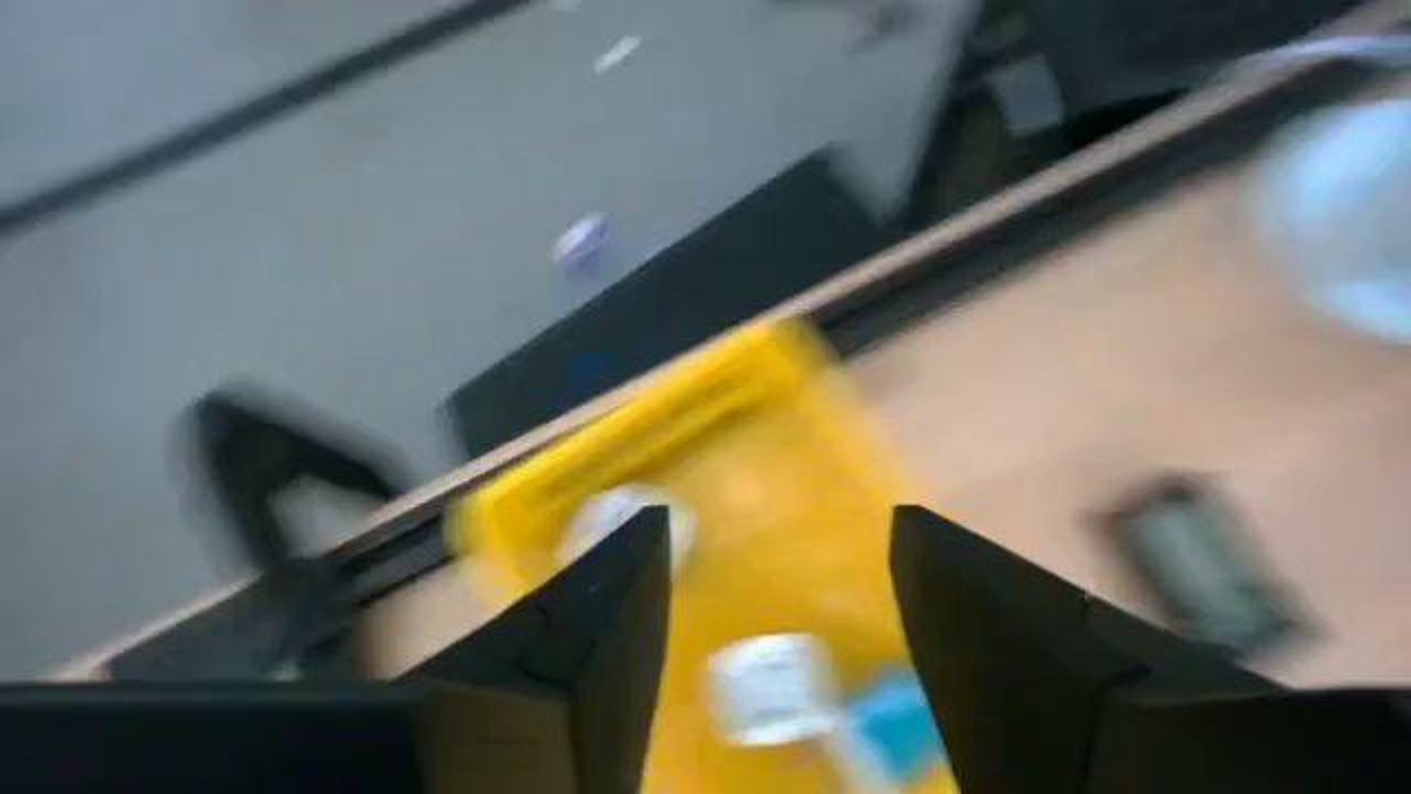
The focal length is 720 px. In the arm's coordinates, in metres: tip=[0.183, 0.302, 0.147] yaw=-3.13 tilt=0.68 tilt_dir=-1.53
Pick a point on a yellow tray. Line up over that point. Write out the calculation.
Yellow tray: at (741, 433)
Going straight down, the gripper lands at: (753, 597)
Gap right in the image ≈ -0.003 m
Gap up in the image ≈ 0.056 m
Image right, in the arm's axes = (cos(yaw), sin(yaw)) = (cos(-3.13), sin(-3.13)) = (-1.000, -0.012)
Image up, in the arm's axes = (-sin(yaw), cos(yaw)) = (0.012, -1.000)
Move = gap right × image right + gap up × image up = -0.003 × (-1.000, -0.012) + 0.056 × (0.012, -1.000) = (0.004, -0.056) m
Target = tip + move = (0.183, 0.302) + (0.004, -0.056) = (0.187, 0.246) m
Length of the move = √(0.004² + (-0.056)²) = 0.056 m
Lined up already (within 0.02 m)? 0.056 ≥ 0.02, so no
